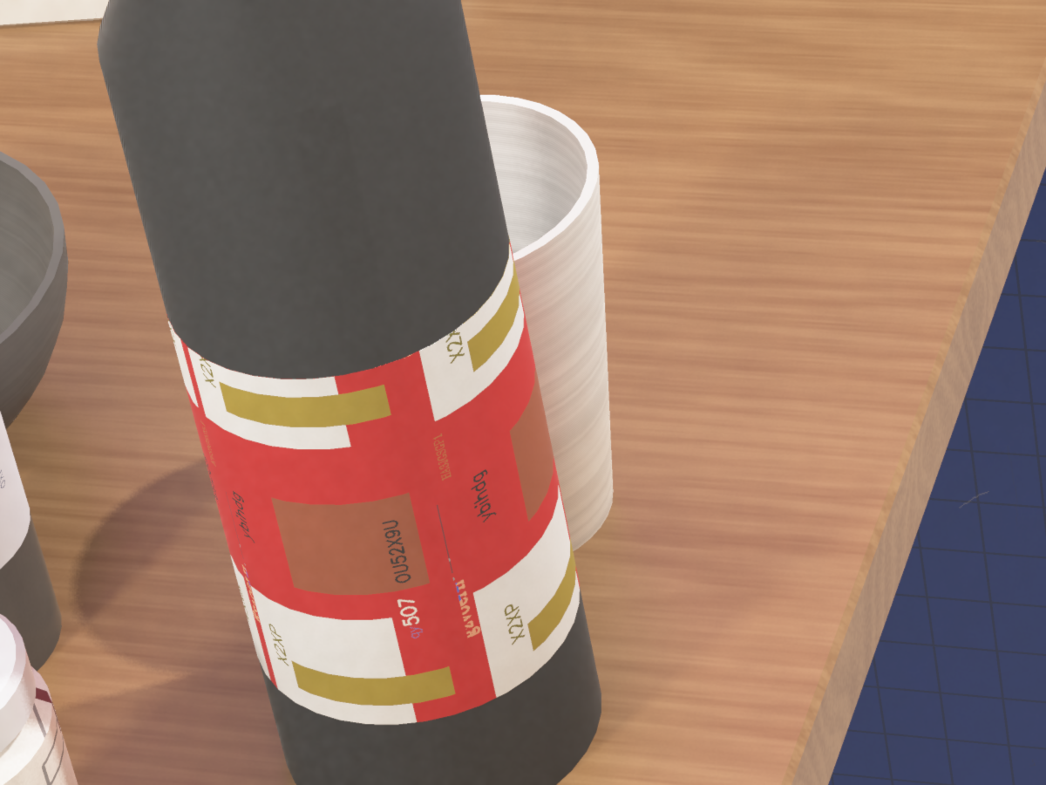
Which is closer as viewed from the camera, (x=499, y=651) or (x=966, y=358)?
(x=499, y=651)

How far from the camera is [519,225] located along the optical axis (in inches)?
48.45

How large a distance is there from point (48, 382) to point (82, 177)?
0.108 m

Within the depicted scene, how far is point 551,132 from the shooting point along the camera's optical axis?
47.39 inches

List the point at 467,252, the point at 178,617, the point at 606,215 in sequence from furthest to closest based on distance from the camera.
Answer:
the point at 606,215 → the point at 178,617 → the point at 467,252

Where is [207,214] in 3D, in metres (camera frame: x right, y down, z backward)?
(-0.075, -0.042, -1.032)

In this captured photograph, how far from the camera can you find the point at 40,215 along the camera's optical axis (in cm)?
131.5

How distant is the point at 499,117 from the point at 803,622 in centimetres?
16.4

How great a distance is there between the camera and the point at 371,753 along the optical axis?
1.136 metres

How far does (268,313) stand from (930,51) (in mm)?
411

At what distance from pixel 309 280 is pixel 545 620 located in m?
0.138

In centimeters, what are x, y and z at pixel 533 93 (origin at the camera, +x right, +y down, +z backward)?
(0.4, -9.7, -141.6)

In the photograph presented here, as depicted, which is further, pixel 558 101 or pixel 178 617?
pixel 558 101

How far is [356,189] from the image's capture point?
1025 millimetres

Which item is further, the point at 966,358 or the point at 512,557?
the point at 966,358

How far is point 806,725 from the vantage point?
3.811ft

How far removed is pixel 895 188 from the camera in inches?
52.87

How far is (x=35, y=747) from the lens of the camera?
1.078 metres

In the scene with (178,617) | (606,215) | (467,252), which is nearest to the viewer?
(467,252)

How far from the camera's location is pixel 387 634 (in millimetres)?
1107

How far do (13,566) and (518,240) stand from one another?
16.9 cm

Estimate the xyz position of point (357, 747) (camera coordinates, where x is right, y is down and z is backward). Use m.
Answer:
(-0.043, 0.093, -1.136)

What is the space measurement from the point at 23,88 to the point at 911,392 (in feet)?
1.189
